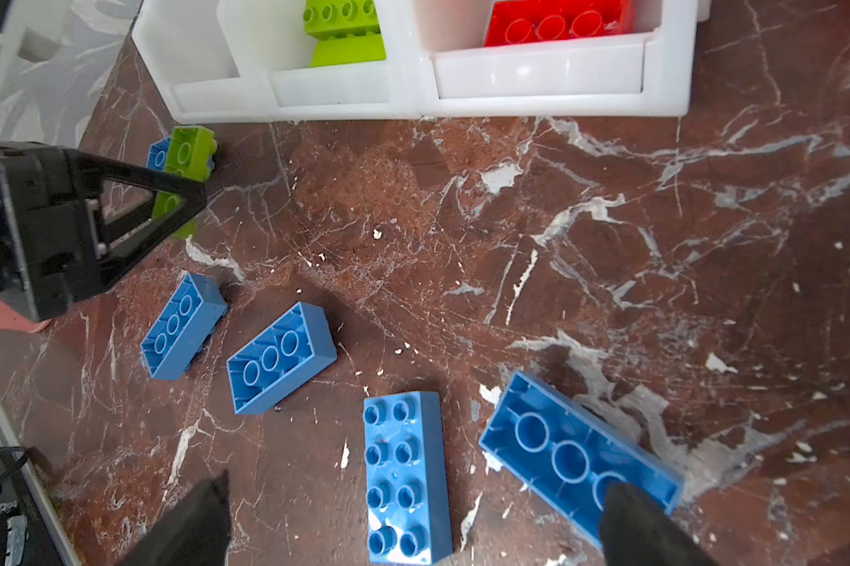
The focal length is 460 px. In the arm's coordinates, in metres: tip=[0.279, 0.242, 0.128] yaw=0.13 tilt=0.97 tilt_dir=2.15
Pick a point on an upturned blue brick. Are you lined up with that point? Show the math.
Upturned blue brick: at (580, 450)
Spot straight below the gripper: (547, 468)
Gap right in the image ≈ 0.012 m
Gap up in the image ≈ 0.007 m
Image right, in the arm's axes = (cos(yaw), sin(yaw)) = (cos(0.13), sin(0.13)) = (0.992, 0.130)
Image up, in the arm's axes = (-sin(yaw), cos(yaw)) = (-0.130, 0.992)
Move = gap right · image right + gap up · image up = 0.012 · (0.992, 0.130) + 0.007 · (-0.130, 0.992) = (0.011, 0.009) m
Goal = tip + move = (0.279, 0.242) + (0.011, 0.009) = (0.290, 0.251) m
Distance to move = √(0.011² + 0.009²) = 0.014 m
Lined up (within 0.02 m)? 0.014 < 0.02, so yes
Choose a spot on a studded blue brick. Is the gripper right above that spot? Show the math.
Studded blue brick: at (407, 478)
Spot straight below the gripper: (547, 468)
Gap right in the image ≈ -0.061 m
Gap up in the image ≈ -0.004 m
Image right, in the arm's axes = (cos(yaw), sin(yaw)) = (cos(0.13), sin(0.13)) = (0.992, 0.130)
Image up, in the arm's axes = (-sin(yaw), cos(yaw)) = (-0.130, 0.992)
Move = gap right · image right + gap up · image up = -0.061 · (0.992, 0.130) + (-0.004) · (-0.130, 0.992) = (-0.060, -0.012) m
Goal = tip + move = (0.279, 0.242) + (-0.060, -0.012) = (0.219, 0.230) m
Distance to move = √((-0.060)² + (-0.012)²) = 0.061 m
Lined up (within 0.02 m)? 0.061 ≥ 0.02, so no
